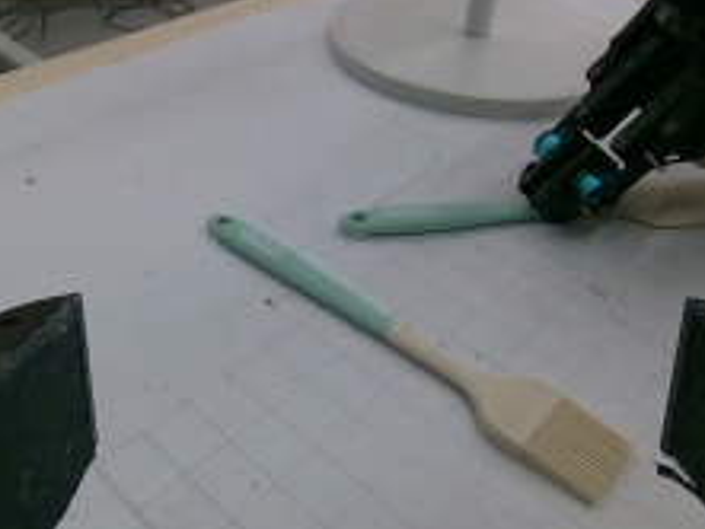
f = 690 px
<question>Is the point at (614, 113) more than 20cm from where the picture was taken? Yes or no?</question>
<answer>Yes.</answer>
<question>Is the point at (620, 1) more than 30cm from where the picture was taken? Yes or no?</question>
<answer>Yes.</answer>
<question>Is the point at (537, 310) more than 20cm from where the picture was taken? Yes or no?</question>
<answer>Yes.</answer>
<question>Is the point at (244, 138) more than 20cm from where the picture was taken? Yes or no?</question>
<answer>Yes.</answer>
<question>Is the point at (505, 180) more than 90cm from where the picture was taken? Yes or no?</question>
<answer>No.</answer>
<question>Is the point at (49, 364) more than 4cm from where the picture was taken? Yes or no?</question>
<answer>Yes.</answer>
